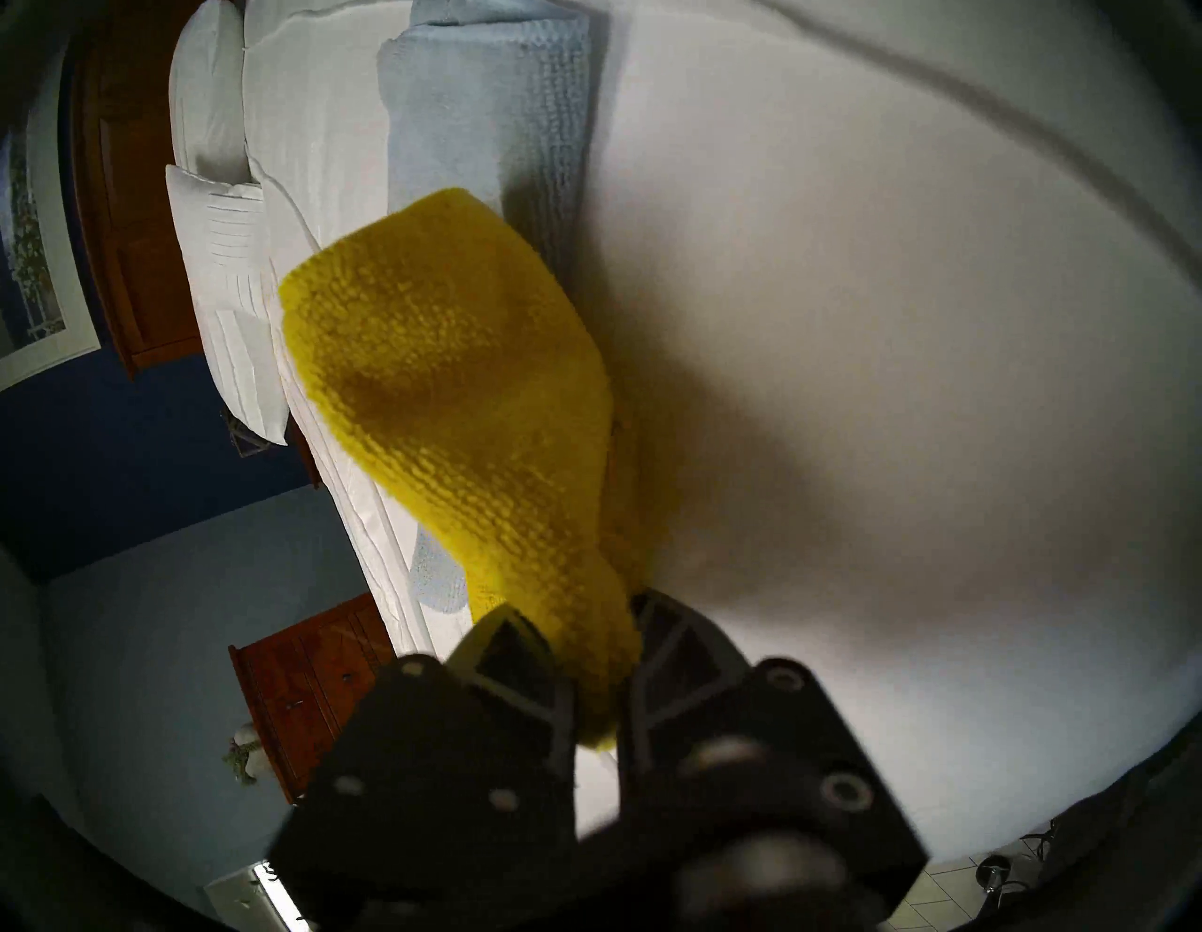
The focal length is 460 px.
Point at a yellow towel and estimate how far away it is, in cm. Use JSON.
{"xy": [448, 364], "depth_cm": 8.7}
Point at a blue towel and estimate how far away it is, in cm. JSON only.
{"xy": [486, 79], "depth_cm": 10.1}
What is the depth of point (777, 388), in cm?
8.2
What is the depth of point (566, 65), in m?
0.08
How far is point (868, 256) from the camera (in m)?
0.06
